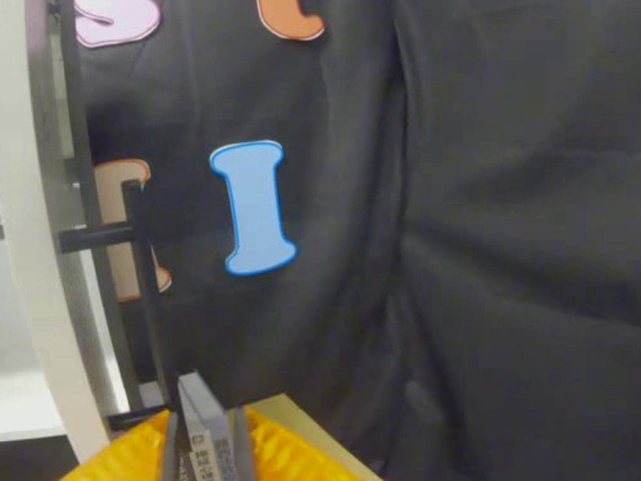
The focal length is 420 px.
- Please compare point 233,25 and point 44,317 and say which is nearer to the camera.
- point 44,317
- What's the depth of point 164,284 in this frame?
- approx. 76.7 centimeters
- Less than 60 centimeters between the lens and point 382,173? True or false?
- false
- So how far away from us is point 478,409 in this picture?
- approx. 90.6 centimeters
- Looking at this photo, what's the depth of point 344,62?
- approx. 87.5 centimeters
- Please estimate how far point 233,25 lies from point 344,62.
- approx. 26.6 centimeters
